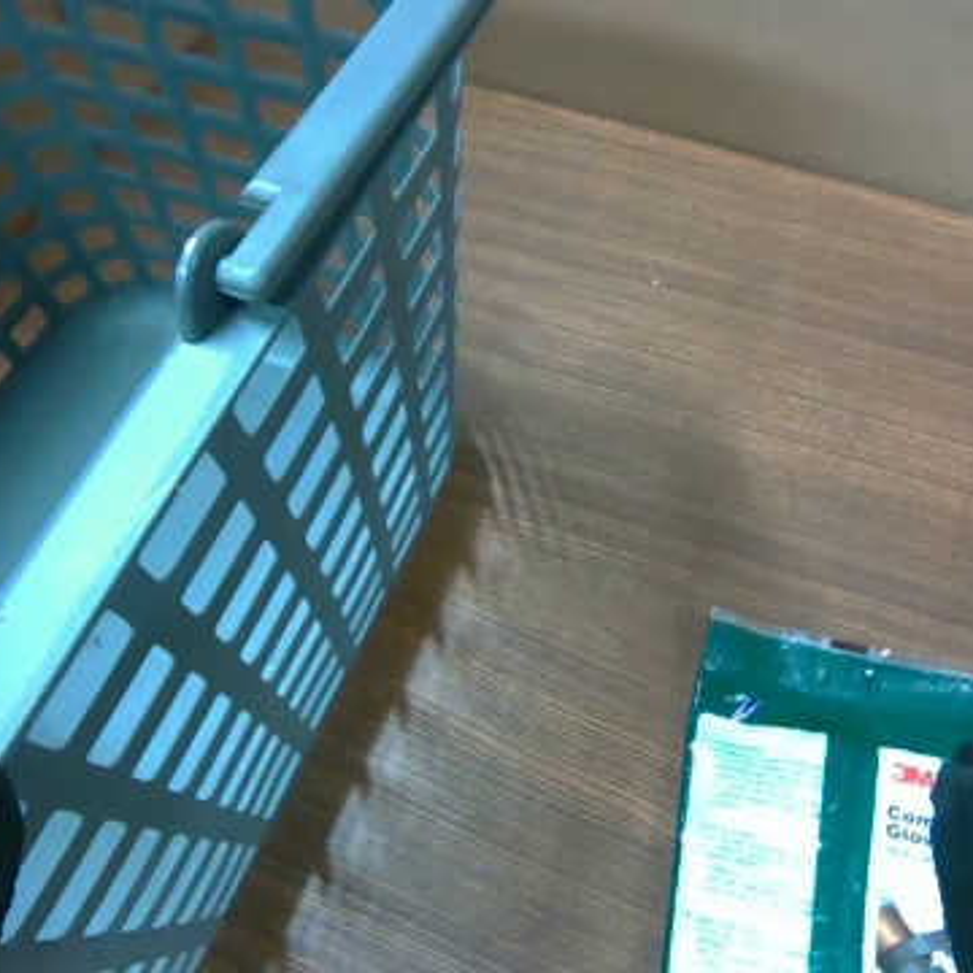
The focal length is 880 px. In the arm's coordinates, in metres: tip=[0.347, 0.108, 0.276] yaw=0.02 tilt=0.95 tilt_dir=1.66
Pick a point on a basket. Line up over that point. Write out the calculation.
Basket: at (33, 447)
Where the gripper would land: (543, 914)
Gap right in the image ~ -0.251 m
Gap up in the image ~ 0.211 m
Image right, in the arm's axes = (cos(yaw), sin(yaw)) = (cos(0.02), sin(0.02)) = (1.000, 0.020)
Image up, in the arm's axes = (-sin(yaw), cos(yaw)) = (-0.020, 1.000)
Move = gap right * image right + gap up * image up = -0.251 * (1.000, 0.020) + 0.211 * (-0.020, 1.000) = (-0.255, 0.206) m
Goal = tip + move = (0.347, 0.108) + (-0.255, 0.206) = (0.092, 0.314) m
Length of the move = sqrt((-0.255)**2 + 0.206**2) = 0.328 m
Already lined up (within 0.02 m)? 0.328 >= 0.02, so no
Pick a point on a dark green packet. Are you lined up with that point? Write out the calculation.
Dark green packet: at (828, 725)
Where the gripper would land: (543, 914)
Gap right in the image ~ 0.121 m
Gap up in the image ~ 0.071 m
Image right, in the arm's axes = (cos(yaw), sin(yaw)) = (cos(0.02), sin(0.02)) = (1.000, 0.020)
Image up, in the arm's axes = (-sin(yaw), cos(yaw)) = (-0.020, 1.000)
Move = gap right * image right + gap up * image up = 0.121 * (1.000, 0.020) + 0.071 * (-0.020, 1.000) = (0.120, 0.073) m
Goal = tip + move = (0.347, 0.108) + (0.120, 0.073) = (0.467, 0.181) m
Length of the move = sqrt(0.120**2 + 0.073**2) = 0.140 m
Lined up (within 0.02 m)? 0.140 >= 0.02, so no
